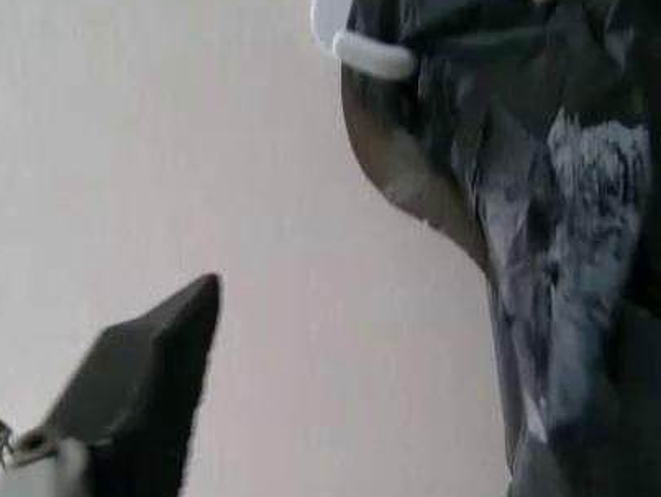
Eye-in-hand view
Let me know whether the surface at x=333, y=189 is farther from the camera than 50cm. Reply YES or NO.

NO

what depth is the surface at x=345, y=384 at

About 30.0cm

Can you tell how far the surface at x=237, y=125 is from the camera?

About 25.1cm

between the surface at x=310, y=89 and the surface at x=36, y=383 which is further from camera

The surface at x=36, y=383

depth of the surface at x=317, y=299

About 27.9cm

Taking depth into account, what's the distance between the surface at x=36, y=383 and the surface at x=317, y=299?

About 39.3cm

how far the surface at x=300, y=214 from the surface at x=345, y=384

About 8.5cm

